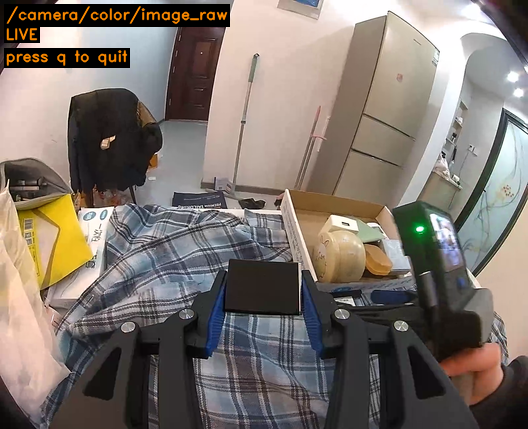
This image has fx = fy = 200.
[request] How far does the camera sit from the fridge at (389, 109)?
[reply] The distance from the camera to the fridge at (389, 109) is 37.5in.
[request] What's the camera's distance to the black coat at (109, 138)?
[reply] The black coat at (109, 138) has a depth from the camera of 33.1in.
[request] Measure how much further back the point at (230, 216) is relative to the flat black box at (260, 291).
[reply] Along the viewing axis, the point at (230, 216) lies beyond the flat black box at (260, 291) by 8.2in.
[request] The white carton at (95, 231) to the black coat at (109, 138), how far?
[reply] Measured point to point, the white carton at (95, 231) and the black coat at (109, 138) are 40.8in apart.
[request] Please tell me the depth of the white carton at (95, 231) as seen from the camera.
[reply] Along the camera's viewing axis, the white carton at (95, 231) is 8.3in out.
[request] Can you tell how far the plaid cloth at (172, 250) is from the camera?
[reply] Along the camera's viewing axis, the plaid cloth at (172, 250) is 8.7in out.
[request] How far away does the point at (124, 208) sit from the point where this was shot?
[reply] The range from the camera to the point at (124, 208) is 9.2in.
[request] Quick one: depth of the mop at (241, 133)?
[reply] From the lens, the mop at (241, 133) is about 55.8in away.
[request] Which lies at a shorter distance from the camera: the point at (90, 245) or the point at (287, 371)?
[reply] Comparing how far the point at (90, 245) and the point at (287, 371) are from the camera, the nearer is the point at (287, 371).
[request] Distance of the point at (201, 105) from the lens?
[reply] The distance from the camera to the point at (201, 105) is 131.9in.
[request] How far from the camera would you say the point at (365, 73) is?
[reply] The point at (365, 73) has a depth from the camera of 35.9in.
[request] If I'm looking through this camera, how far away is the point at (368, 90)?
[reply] The estimated depth of the point at (368, 90) from the camera is 35.9in.
